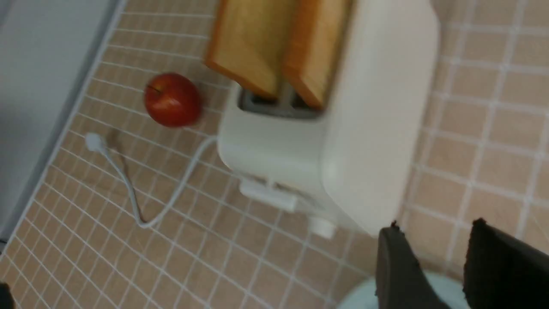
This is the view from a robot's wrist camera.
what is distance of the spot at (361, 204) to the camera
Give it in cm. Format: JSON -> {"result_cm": 32.7}
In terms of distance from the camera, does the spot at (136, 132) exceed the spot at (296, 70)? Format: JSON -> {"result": true}
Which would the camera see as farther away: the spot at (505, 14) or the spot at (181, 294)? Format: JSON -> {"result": "spot at (181, 294)"}
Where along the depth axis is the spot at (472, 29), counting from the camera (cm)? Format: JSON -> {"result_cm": 42.9}
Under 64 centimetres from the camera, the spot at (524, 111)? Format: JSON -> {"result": true}
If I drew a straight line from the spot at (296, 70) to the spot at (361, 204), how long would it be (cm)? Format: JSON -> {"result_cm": 13.5}
